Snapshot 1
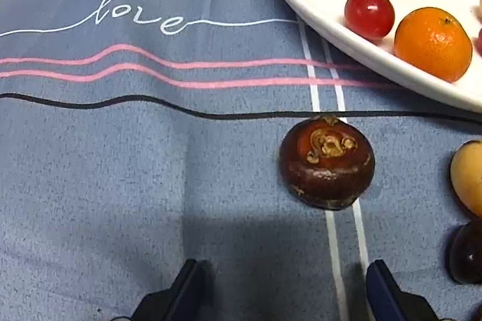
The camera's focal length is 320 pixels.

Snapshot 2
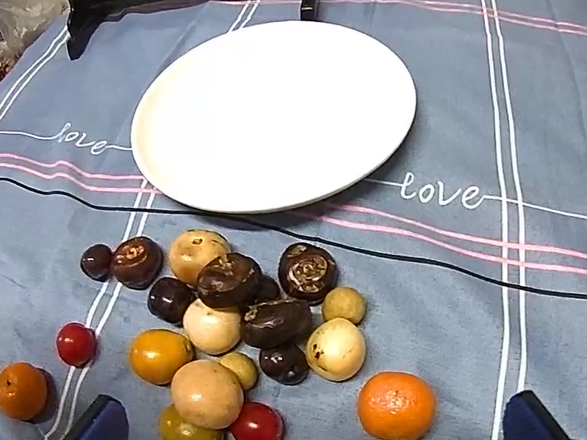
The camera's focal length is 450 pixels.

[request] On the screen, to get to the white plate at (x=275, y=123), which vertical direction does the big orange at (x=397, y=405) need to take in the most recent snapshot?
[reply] Up.
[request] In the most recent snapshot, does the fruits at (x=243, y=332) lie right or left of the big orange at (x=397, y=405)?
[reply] Left.
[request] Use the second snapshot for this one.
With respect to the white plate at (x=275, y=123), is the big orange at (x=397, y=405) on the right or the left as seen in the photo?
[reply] Right.
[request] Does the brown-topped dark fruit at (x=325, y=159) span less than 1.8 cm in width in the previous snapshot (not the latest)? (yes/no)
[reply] No.
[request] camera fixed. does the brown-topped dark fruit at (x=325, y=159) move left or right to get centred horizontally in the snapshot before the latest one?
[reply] Left.
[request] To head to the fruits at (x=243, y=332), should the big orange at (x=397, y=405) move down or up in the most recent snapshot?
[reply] Up.
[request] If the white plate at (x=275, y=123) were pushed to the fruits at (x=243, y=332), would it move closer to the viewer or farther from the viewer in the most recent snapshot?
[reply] Closer.
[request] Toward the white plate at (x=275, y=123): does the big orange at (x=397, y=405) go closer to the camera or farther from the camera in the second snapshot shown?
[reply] Farther.
